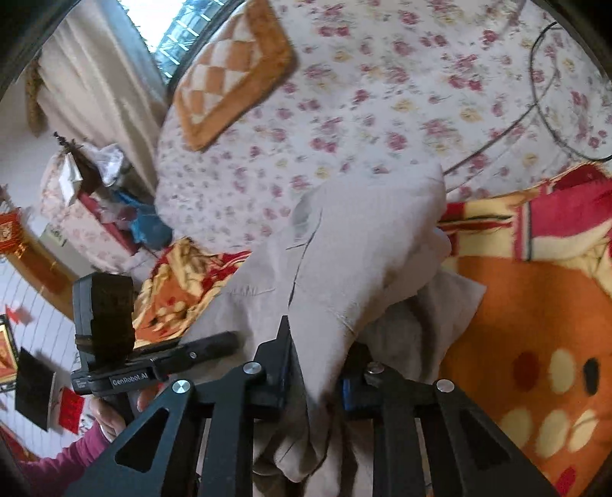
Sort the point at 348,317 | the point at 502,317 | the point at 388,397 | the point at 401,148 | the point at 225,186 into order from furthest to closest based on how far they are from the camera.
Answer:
the point at 225,186 → the point at 401,148 → the point at 502,317 → the point at 348,317 → the point at 388,397

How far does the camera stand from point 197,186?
662mm

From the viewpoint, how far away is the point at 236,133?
46.1 centimetres

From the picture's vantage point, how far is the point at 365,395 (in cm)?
6.7

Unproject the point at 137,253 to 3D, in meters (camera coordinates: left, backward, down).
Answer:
(1.182, -1.303, -0.055)

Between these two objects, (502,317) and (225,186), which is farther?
(225,186)

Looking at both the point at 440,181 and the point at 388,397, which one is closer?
the point at 388,397

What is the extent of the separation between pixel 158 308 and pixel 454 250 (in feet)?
2.60

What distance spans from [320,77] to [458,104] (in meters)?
0.23

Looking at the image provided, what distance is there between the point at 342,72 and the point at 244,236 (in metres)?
0.44

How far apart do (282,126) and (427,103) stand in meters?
0.27

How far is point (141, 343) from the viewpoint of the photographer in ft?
1.93

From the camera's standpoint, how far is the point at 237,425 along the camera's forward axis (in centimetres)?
5.2

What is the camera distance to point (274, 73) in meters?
0.32

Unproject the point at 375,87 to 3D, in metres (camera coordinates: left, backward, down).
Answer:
(-0.103, -0.286, -0.274)

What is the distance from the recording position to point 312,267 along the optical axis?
0.386 ft

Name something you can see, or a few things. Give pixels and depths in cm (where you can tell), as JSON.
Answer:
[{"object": "orange blanket", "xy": [536, 306]}, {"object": "orange-and-white checked cushion", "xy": [233, 73], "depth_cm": 34.9}, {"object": "floral bedsheet", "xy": [383, 96], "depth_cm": 28.3}]

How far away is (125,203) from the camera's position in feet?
3.15
